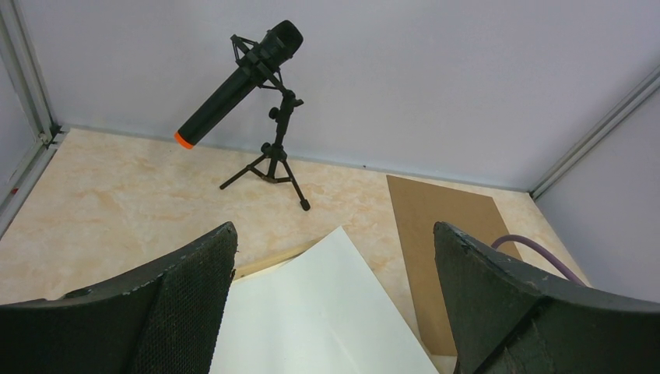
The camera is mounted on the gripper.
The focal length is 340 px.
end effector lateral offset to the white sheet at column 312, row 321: left 35 mm
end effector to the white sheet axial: 90 mm
